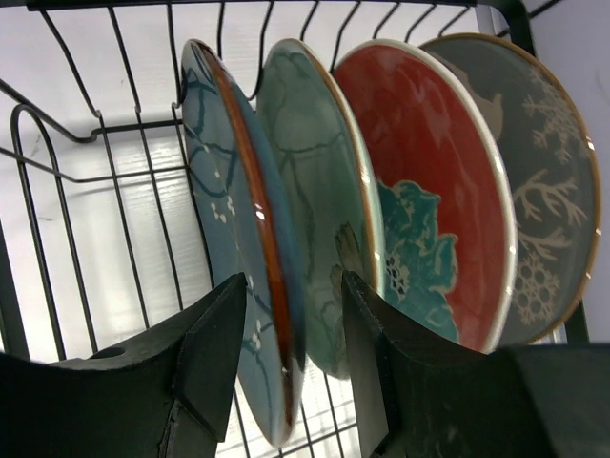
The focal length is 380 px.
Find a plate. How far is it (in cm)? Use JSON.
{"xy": [535, 121], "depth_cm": 19.4}
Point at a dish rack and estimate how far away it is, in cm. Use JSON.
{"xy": [50, 242], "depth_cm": 27.6}
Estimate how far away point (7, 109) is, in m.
0.271
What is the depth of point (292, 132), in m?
0.201
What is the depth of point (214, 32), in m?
0.325
